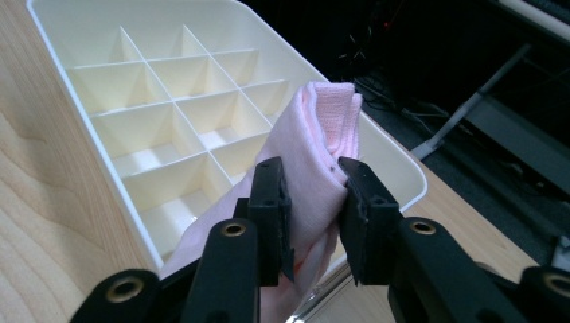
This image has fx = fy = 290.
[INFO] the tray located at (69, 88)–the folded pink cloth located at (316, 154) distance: 167 millimetres
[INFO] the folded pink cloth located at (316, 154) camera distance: 88 millimetres
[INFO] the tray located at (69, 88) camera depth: 172 millimetres
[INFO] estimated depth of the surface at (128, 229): 206 millimetres
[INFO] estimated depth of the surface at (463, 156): 1629 millimetres
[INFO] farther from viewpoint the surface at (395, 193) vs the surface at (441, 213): the surface at (441, 213)
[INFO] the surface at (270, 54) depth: 312 millimetres
